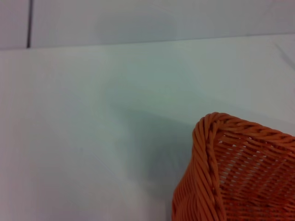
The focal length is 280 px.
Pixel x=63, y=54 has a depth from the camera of 0.337 meters.
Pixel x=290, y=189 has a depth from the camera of 0.297 meters.
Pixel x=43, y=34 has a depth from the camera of 0.315 meters.
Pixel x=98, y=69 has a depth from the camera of 0.344 meters.
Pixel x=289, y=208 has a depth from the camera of 0.310 meters.
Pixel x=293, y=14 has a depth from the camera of 0.530 meters.
